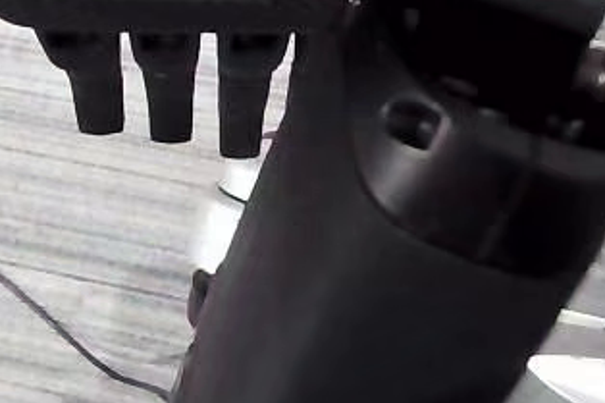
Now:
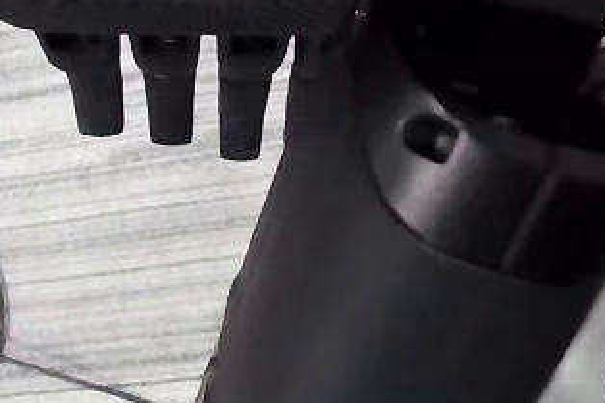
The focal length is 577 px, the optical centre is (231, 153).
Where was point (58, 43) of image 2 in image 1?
on the gripper
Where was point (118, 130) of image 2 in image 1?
on the gripper
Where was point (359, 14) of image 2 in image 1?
on the gripper
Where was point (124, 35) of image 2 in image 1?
on the gripper
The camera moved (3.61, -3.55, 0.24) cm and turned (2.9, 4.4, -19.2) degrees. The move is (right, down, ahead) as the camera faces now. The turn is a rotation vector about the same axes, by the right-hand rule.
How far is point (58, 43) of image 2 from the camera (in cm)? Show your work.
In image 1: it moves with the camera, so can't triangulate
Depth ≈ 7.4 cm
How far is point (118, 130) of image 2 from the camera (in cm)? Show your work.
In image 1: it moves with the camera, so can't triangulate
Depth ≈ 8.3 cm
